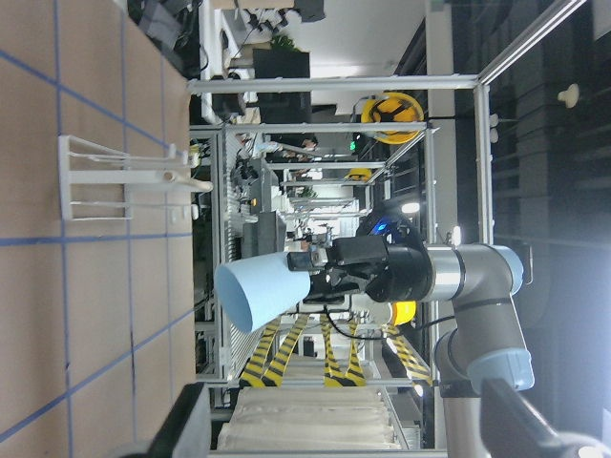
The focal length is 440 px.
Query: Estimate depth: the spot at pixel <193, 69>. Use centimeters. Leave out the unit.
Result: 136.0
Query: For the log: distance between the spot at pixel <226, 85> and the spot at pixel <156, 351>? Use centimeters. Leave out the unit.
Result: 79.5
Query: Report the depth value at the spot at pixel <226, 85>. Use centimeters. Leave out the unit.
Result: 134.8
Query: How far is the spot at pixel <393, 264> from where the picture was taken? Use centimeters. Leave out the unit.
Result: 51.7
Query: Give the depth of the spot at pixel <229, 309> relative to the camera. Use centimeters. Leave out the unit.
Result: 49.9
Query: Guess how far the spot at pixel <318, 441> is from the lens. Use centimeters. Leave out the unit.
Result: 216.4
